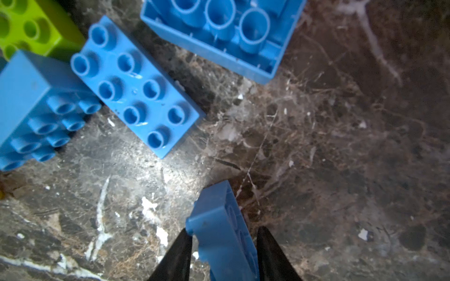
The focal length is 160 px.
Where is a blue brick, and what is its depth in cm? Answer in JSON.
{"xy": [122, 74], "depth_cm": 8.1}
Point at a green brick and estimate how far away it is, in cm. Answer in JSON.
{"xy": [38, 28], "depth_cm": 7.9}
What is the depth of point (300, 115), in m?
0.093
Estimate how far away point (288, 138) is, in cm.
9.6
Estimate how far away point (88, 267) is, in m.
0.127
